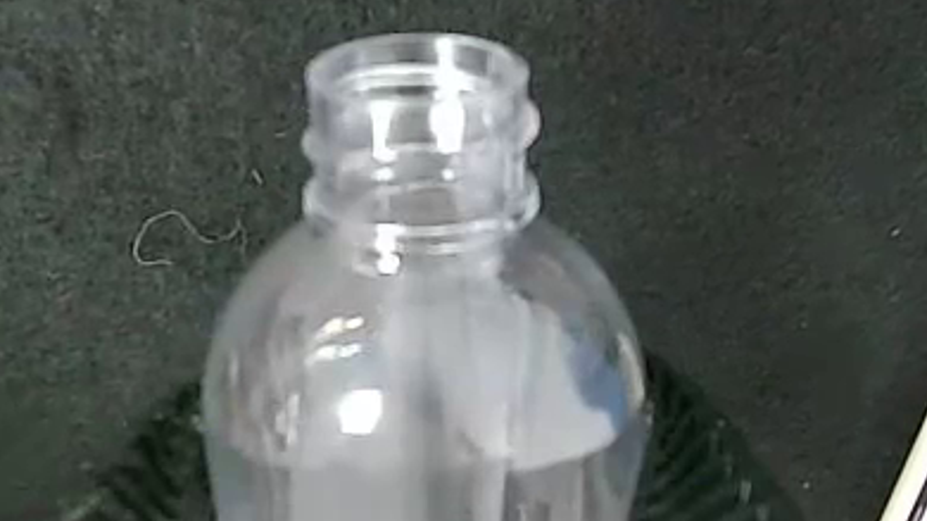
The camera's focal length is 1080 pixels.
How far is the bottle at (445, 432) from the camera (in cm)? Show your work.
Actual span ≈ 4.6 cm
Edges: (207, 432), (645, 432)
Span in pixels = 645 - 207 = 438 px
Depth = focal length * actual span / span in pixels = 1080 * 4.6 / 438 = 11.3 cm
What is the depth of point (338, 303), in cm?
10.8
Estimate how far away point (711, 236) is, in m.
0.18
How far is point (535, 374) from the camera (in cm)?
10.8
